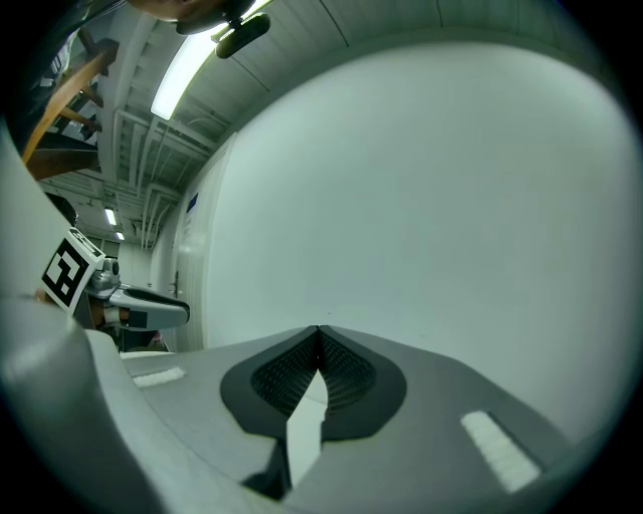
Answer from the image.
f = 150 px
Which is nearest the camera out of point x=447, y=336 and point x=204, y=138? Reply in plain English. Comparing point x=447, y=336 and point x=204, y=138, the smaller distance from the camera belongs to point x=447, y=336.
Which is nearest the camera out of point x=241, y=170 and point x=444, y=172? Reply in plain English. Comparing point x=241, y=170 and point x=444, y=172, the smaller distance from the camera belongs to point x=444, y=172.
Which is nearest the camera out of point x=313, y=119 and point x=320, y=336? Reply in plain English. Comparing point x=313, y=119 and point x=320, y=336, the smaller distance from the camera belongs to point x=320, y=336.
